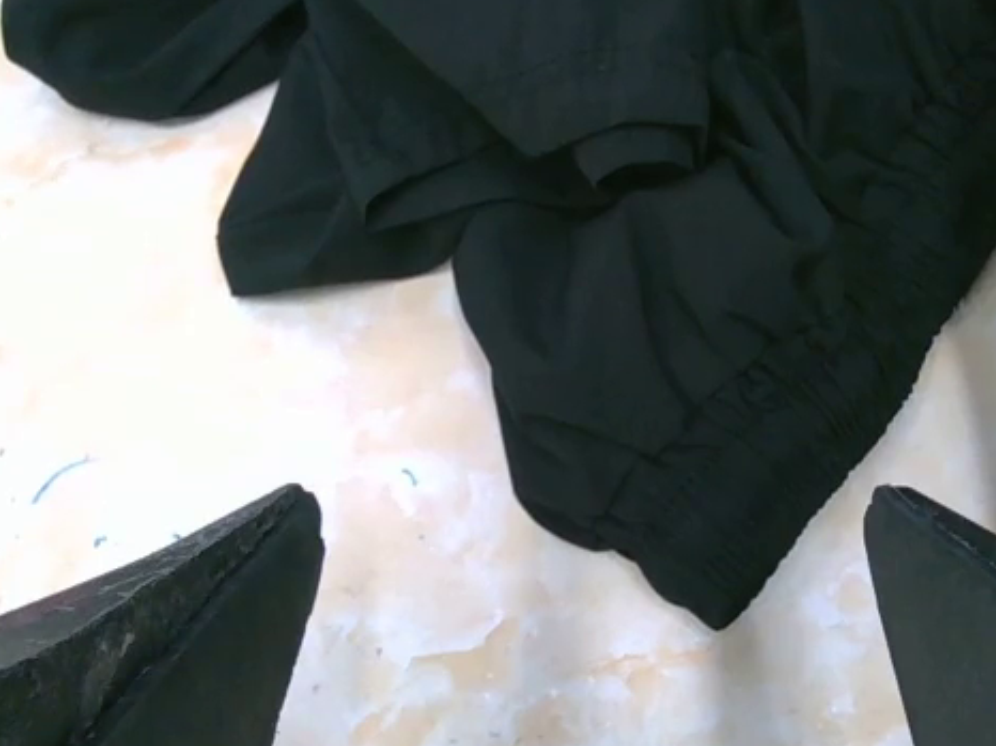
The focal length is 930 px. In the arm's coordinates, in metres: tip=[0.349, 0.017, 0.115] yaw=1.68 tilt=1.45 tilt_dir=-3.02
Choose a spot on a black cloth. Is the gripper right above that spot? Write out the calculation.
Black cloth: at (657, 95)
Going straight down, the gripper lands at: (636, 678)
Error right in the picture: about 0.012 m
Error up in the picture: about 0.123 m
Picture right, in the arm's axes = (cos(yaw), sin(yaw)) = (cos(1.68), sin(1.68)) = (-0.109, 0.994)
Picture up, in the arm's axes = (-sin(yaw), cos(yaw)) = (-0.994, -0.109)
Move = error right * picture right + error up * picture up = 0.012 * (-0.109, 0.994) + 0.123 * (-0.994, -0.109) = (-0.124, -0.001) m
New position = tip + move = (0.349, 0.017) + (-0.124, -0.001) = (0.225, 0.016) m
Distance to move = sqrt((-0.124)^2 + (-0.001)^2) = 0.124 m
Lined up (within 0.02 m)? 0.124 >= 0.02, so no
